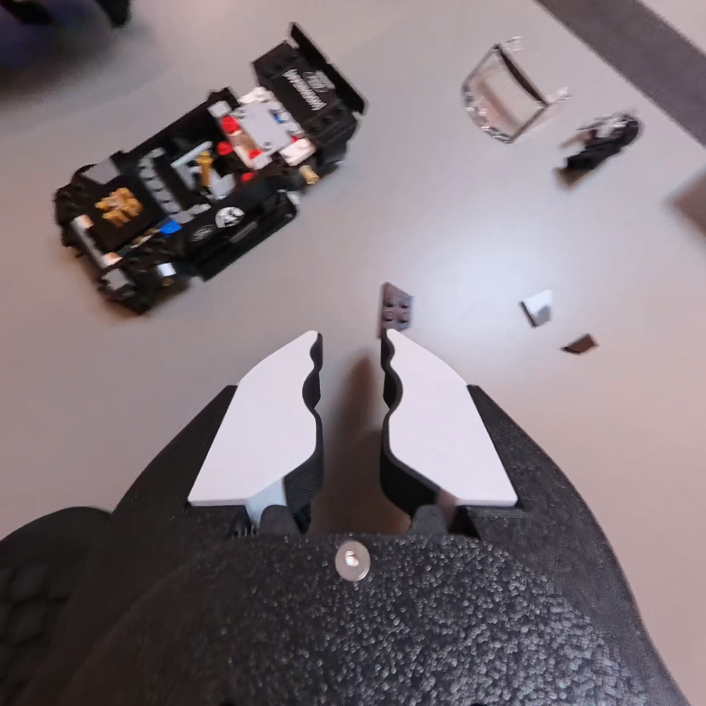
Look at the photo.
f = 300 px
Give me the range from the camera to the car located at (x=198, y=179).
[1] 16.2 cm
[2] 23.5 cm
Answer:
[1] 16.2 cm
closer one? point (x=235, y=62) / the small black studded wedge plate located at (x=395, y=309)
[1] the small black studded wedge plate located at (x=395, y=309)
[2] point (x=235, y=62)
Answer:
[1] the small black studded wedge plate located at (x=395, y=309)
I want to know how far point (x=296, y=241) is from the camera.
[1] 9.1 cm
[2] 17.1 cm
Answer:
[2] 17.1 cm
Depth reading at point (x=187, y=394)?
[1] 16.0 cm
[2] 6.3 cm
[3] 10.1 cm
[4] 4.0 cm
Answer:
[1] 16.0 cm
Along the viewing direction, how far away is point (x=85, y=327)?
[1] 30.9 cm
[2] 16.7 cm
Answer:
[2] 16.7 cm
